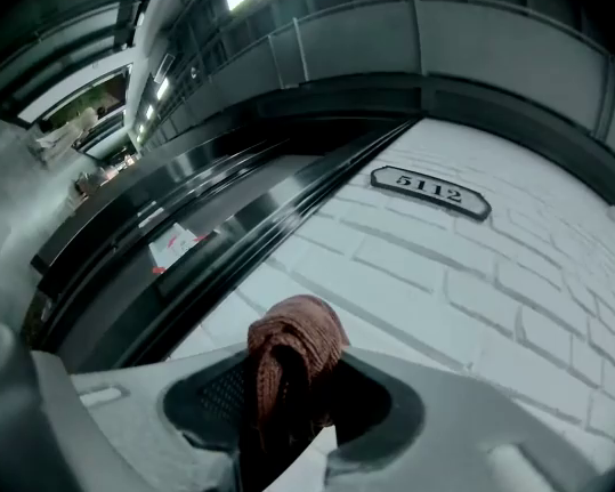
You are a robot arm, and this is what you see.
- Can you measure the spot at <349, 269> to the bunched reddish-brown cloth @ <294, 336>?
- Around 16.4 cm.
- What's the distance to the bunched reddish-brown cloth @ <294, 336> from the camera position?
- Estimated at 7.2 cm.
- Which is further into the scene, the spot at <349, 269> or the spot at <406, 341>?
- The spot at <349, 269> lies farther out.
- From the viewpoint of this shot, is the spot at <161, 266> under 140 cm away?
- yes
